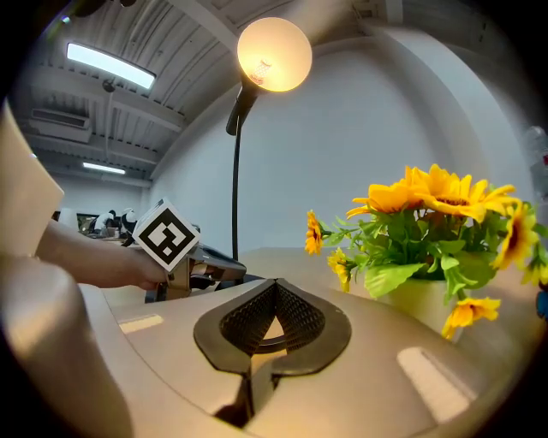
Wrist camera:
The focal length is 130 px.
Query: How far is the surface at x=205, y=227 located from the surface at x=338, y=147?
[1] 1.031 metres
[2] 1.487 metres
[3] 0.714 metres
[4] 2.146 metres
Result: [2] 1.487 metres
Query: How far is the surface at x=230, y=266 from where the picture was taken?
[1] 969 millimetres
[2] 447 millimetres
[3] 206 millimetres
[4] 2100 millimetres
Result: [3] 206 millimetres
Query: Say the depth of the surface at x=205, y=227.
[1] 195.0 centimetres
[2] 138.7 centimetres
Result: [2] 138.7 centimetres
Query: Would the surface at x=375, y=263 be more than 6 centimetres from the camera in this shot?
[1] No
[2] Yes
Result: [2] Yes
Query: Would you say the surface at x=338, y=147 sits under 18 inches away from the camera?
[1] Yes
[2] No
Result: [2] No
